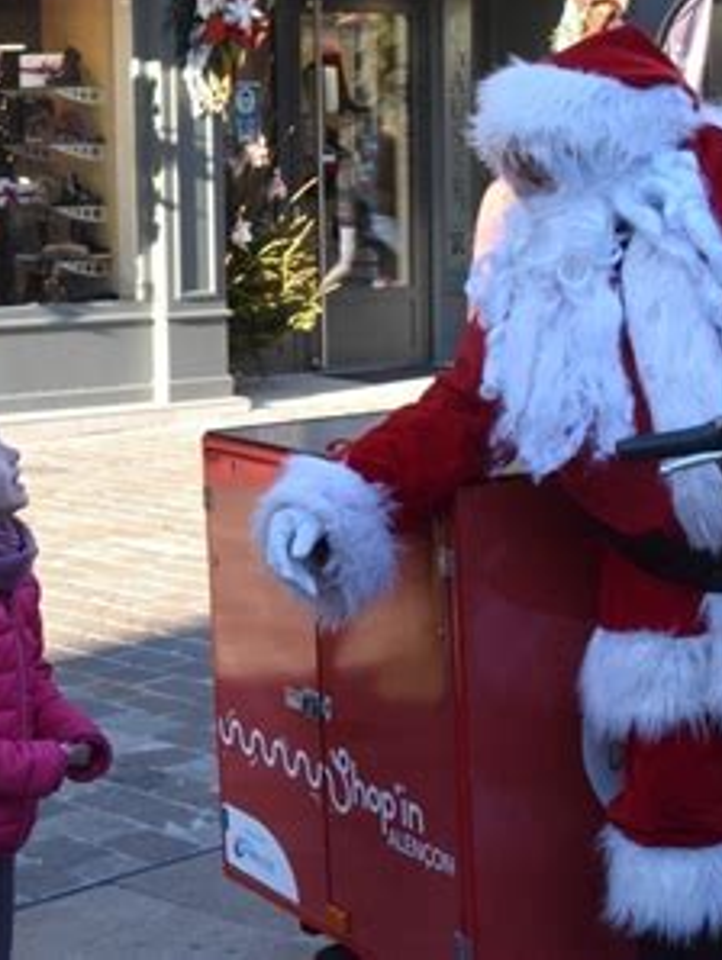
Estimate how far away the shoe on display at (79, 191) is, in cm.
1182.4
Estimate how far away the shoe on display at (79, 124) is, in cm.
1173.4
